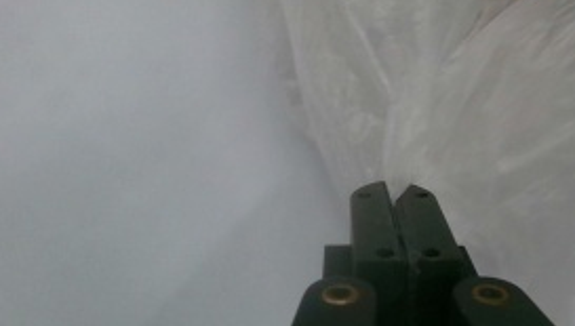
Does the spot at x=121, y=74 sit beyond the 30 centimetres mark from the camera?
no
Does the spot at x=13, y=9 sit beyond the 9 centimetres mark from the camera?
yes
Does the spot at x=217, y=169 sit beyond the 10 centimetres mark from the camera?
yes
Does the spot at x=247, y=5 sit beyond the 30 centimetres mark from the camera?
no
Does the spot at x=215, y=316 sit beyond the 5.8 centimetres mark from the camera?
yes
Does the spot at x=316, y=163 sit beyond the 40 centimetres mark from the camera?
no
